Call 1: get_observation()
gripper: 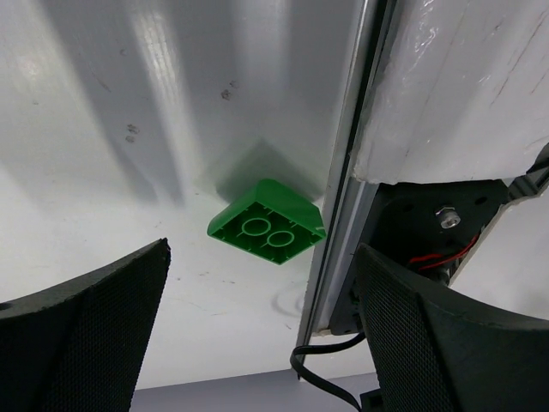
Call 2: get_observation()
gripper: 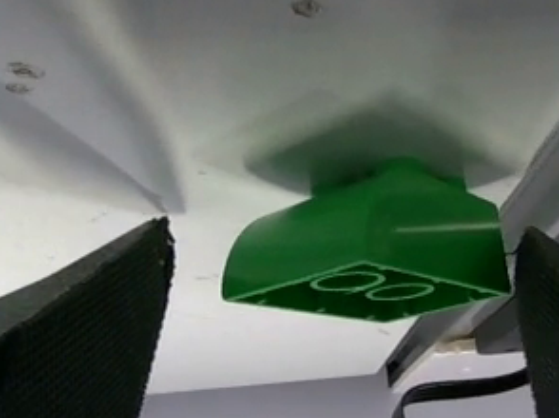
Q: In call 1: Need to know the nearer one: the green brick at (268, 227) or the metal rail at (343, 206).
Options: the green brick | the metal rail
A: the green brick
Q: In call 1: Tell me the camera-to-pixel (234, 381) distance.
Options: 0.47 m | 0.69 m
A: 0.47 m
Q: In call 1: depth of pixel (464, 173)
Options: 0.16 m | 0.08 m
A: 0.16 m
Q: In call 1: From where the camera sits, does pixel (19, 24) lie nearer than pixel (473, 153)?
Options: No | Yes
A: Yes
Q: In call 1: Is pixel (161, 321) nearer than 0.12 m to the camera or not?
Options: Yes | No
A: No
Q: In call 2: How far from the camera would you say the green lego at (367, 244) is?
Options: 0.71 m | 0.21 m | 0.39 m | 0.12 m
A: 0.12 m
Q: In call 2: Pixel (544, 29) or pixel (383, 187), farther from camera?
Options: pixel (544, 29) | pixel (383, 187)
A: pixel (383, 187)
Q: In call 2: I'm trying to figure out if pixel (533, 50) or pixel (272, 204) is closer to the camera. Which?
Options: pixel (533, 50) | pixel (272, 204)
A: pixel (533, 50)
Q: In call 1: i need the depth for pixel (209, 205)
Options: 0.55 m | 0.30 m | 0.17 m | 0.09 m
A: 0.17 m
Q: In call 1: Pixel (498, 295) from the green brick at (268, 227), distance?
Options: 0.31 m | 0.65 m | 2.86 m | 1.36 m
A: 0.31 m
